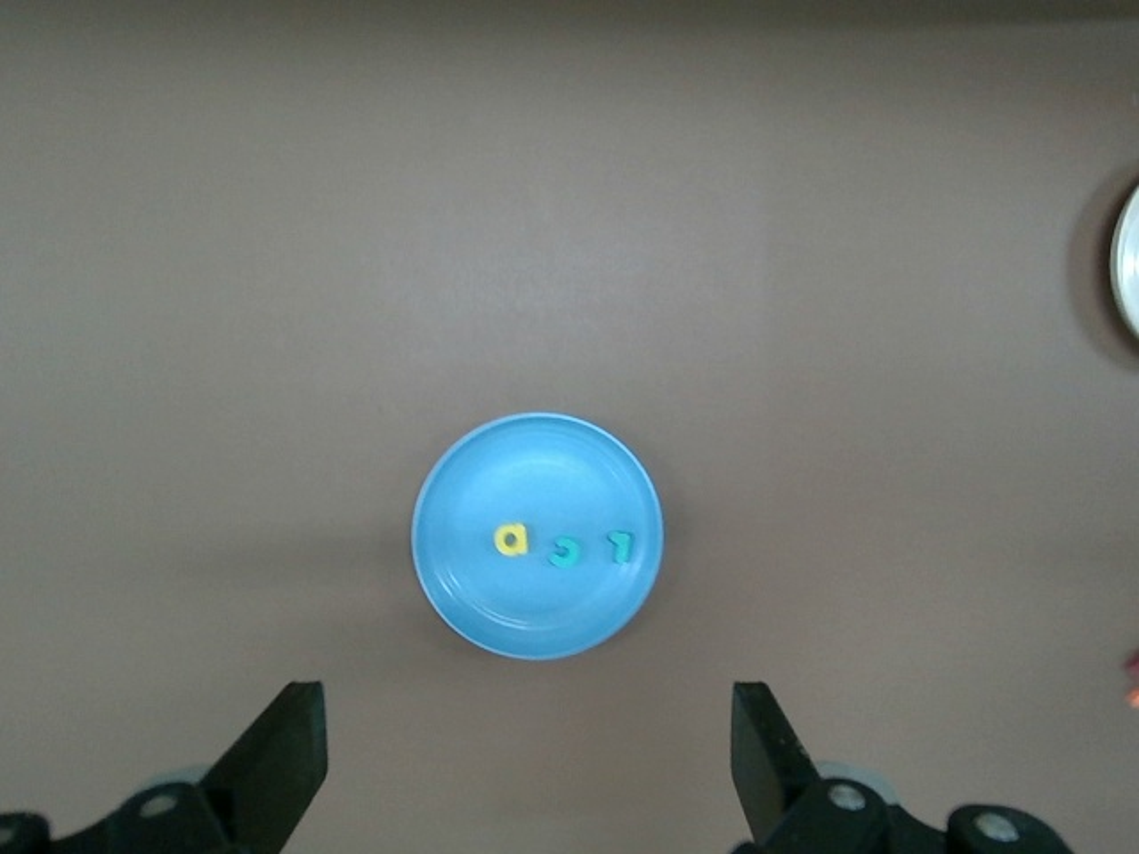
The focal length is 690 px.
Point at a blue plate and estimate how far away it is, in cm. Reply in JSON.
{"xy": [540, 523], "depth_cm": 56.5}
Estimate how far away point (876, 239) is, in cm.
58.7
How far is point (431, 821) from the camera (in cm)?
57.5
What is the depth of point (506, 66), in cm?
54.5
